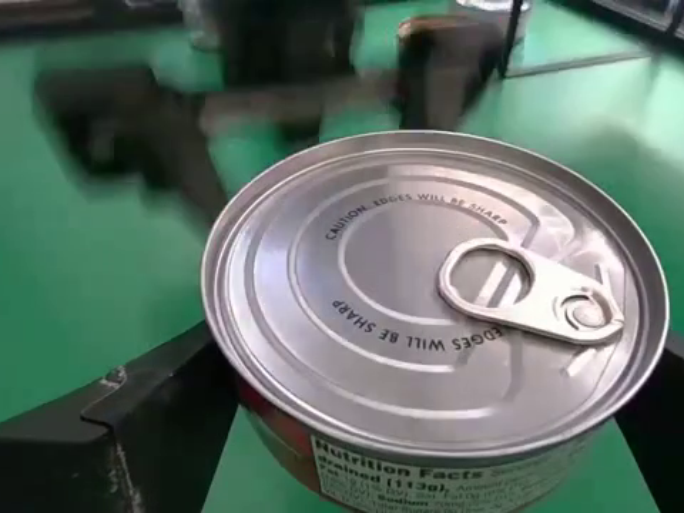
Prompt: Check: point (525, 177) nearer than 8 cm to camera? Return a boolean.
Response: false

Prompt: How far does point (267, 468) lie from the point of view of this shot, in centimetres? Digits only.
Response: 15.8

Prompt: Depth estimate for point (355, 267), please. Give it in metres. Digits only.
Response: 0.088

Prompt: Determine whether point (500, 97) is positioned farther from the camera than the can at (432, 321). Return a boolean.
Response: true

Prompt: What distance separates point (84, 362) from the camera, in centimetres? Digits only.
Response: 19.2

